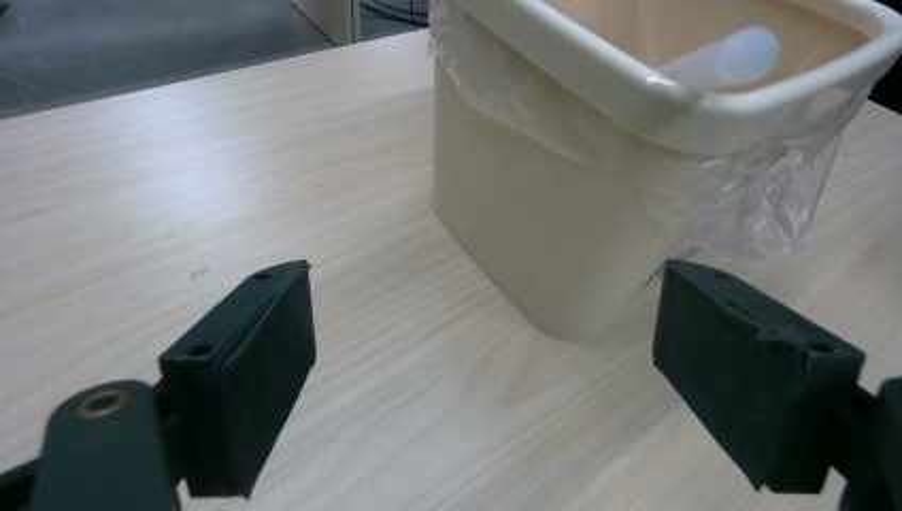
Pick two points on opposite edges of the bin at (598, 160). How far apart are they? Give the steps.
True size: about 18.7 cm
Edges: (435, 170), (826, 170)
Size in the image = 826 - 435 = 391 px
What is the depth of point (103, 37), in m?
1.636
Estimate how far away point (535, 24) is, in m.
0.156
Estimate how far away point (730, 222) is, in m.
0.178
